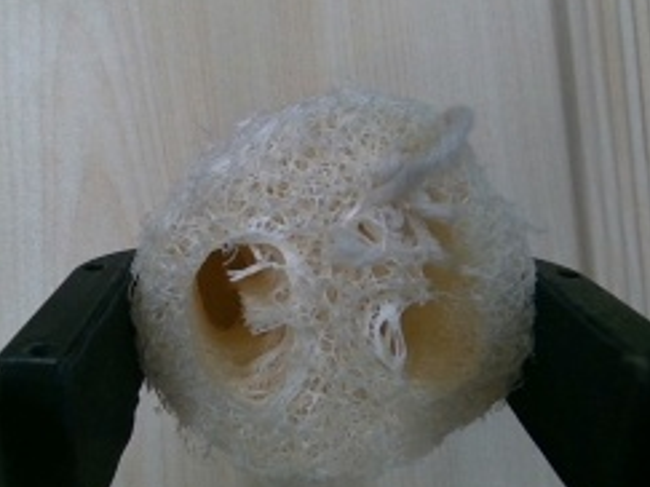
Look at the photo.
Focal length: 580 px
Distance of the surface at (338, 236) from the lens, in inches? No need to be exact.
3 in
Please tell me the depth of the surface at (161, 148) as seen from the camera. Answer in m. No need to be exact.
0.16 m
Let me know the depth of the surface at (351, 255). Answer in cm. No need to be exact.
8 cm
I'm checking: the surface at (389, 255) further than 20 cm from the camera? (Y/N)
N
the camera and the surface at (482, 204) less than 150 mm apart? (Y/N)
Y
